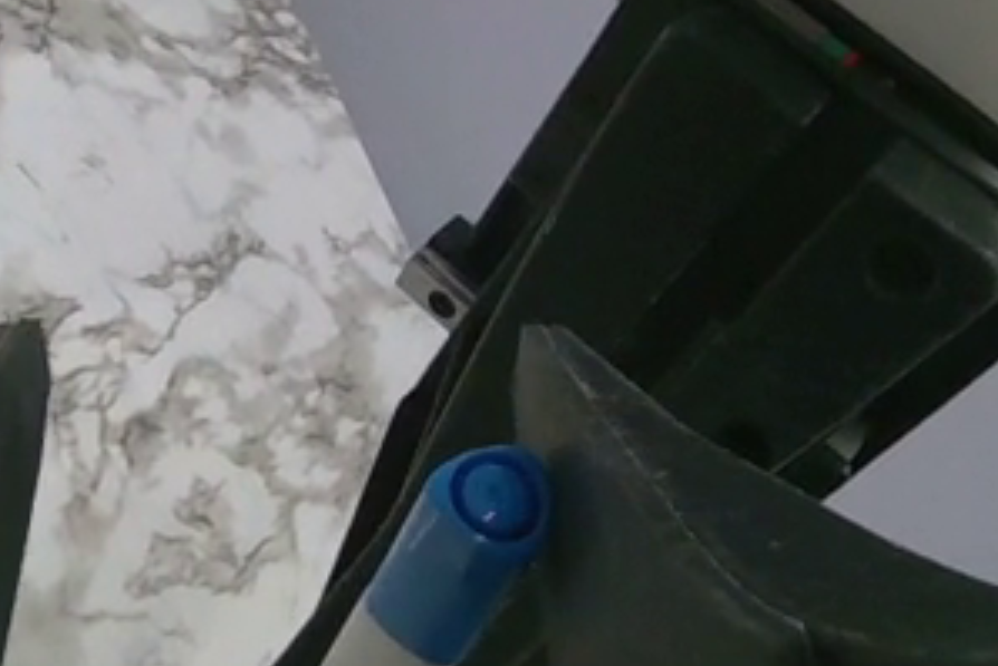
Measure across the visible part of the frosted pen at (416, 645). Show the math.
True size ≈ 1.2 cm
Edges: (355, 610), (451, 665)
Size in pixels = √((451 − 355)² + (665 − 610)²) = 111 px
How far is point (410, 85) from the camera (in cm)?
76.4
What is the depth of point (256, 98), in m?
0.643
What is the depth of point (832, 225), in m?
0.161
